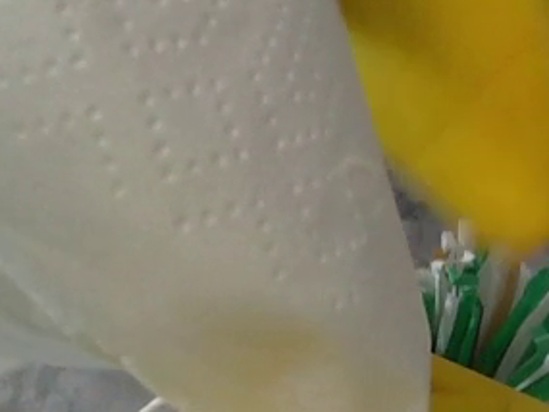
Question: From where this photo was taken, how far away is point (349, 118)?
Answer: 57 mm

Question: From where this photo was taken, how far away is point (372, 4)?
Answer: 98 mm

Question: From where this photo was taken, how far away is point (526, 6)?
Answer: 82 mm

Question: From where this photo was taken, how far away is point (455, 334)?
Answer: 493 mm

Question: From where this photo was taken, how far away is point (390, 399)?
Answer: 63 mm

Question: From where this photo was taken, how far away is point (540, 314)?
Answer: 496 mm

